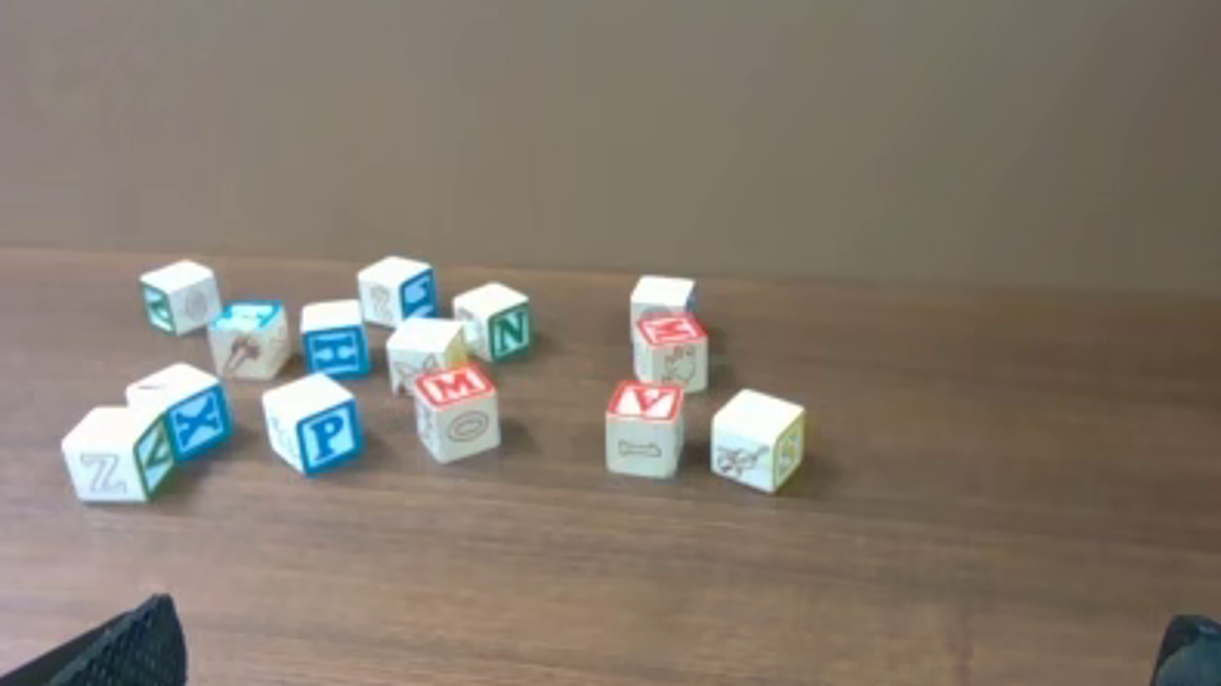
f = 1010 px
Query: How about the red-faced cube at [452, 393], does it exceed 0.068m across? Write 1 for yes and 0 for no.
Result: 0
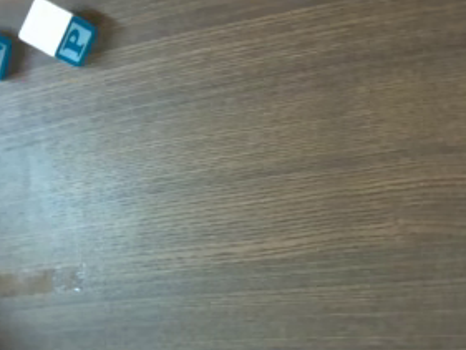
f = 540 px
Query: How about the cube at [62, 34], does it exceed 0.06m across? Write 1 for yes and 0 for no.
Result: 0
